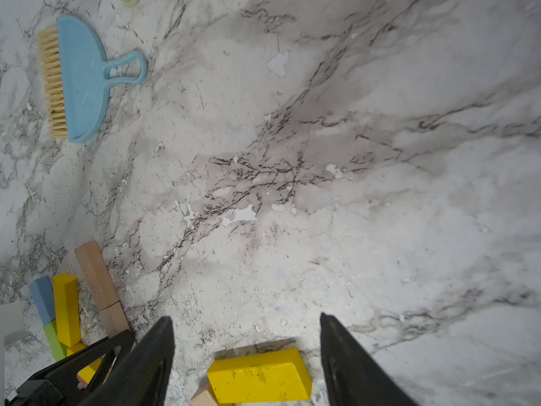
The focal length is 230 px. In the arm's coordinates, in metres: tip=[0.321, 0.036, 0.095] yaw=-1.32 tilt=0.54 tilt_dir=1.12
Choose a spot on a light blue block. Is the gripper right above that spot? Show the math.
Light blue block: pixel (41, 299)
Spot straight below the gripper: (290, 258)
Offset right in the image ≈ -0.355 m
Offset up in the image ≈ -0.112 m
Image right, in the arm's axes = (cos(yaw), sin(yaw)) = (cos(-1.32), sin(-1.32)) = (0.248, -0.969)
Image up, in the arm's axes = (-sin(yaw), cos(yaw)) = (0.969, 0.248)
Move = offset right * image right + offset up * image up = -0.355 * (0.248, -0.969) + (-0.112) * (0.969, 0.248) = (-0.197, 0.316) m
New position = tip + move = (0.321, 0.036) + (-0.197, 0.316) = (0.124, 0.352) m
Distance to move = sqrt((-0.197)^2 + 0.316^2) = 0.372 m
Lined up (within 0.02 m)? 0.372 >= 0.02, so no
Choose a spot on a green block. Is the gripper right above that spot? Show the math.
Green block: pixel (54, 339)
Spot straight below the gripper: (290, 258)
Offset right in the image ≈ -0.333 m
Offset up in the image ≈ -0.166 m
Image right, in the arm's axes = (cos(yaw), sin(yaw)) = (cos(-1.32), sin(-1.32)) = (0.248, -0.969)
Image up, in the arm's axes = (-sin(yaw), cos(yaw)) = (0.969, 0.248)
Move = offset right * image right + offset up * image up = -0.333 * (0.248, -0.969) + (-0.166) * (0.969, 0.248) = (-0.243, 0.282) m
New position = tip + move = (0.321, 0.036) + (-0.243, 0.282) = (0.078, 0.318) m
Distance to move = sqrt((-0.243)^2 + 0.282^2) = 0.372 m
Lined up (within 0.02 m)? 0.372 >= 0.02, so no
